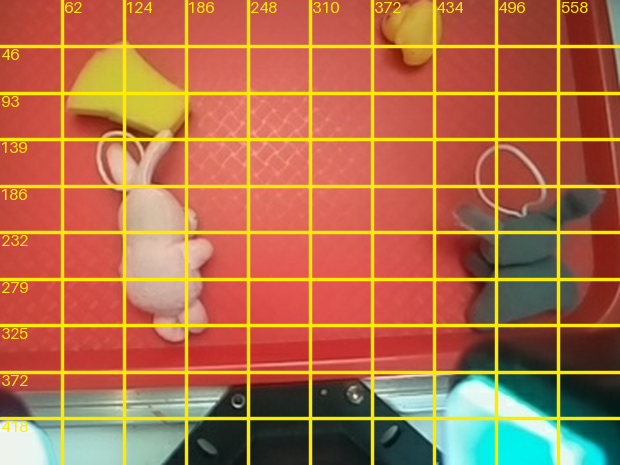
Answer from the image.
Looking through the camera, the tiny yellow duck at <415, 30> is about 11.4 inches away.
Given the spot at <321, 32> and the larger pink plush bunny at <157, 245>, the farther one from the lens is the spot at <321, 32>.
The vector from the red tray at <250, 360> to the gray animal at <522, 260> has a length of 5.7 inches.
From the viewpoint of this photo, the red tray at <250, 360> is 11.0 inches away.
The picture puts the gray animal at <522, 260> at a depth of 10.9 inches.
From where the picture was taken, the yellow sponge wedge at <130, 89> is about 10.5 inches away.
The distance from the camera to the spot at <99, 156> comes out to 11.0 inches.
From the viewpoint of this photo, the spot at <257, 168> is 11.8 inches away.
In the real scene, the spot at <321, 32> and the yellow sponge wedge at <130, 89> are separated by 4.4 inches, point to point.
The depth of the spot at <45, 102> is 11.3 inches.
